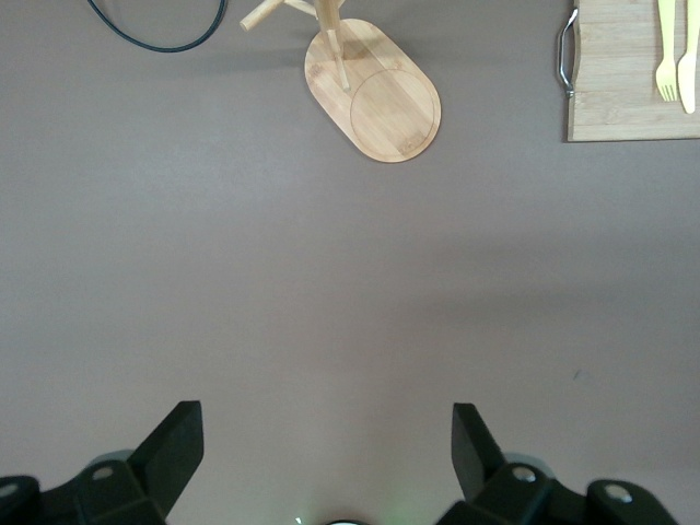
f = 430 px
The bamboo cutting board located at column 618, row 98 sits 23.2 in from the camera.
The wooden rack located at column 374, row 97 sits 23.6 in from the camera.
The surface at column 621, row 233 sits 25.0 in from the camera.
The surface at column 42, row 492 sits 4.1 in from the camera.
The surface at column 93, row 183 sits 25.0 in from the camera.
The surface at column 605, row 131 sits 23.5 in from the camera.
